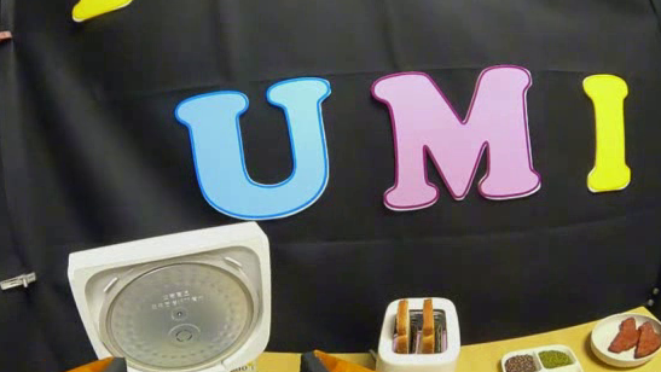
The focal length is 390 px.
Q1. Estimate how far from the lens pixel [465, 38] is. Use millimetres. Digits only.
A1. 738

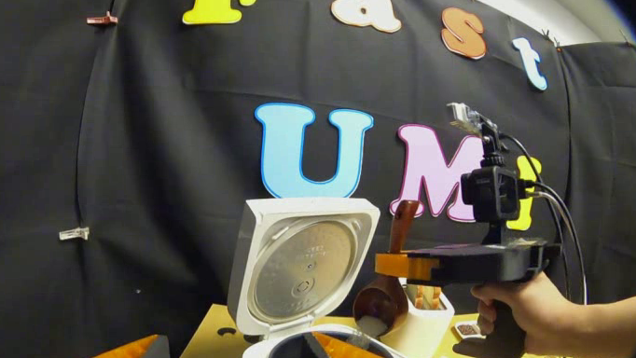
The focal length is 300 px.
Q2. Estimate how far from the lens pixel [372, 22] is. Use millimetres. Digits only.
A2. 844

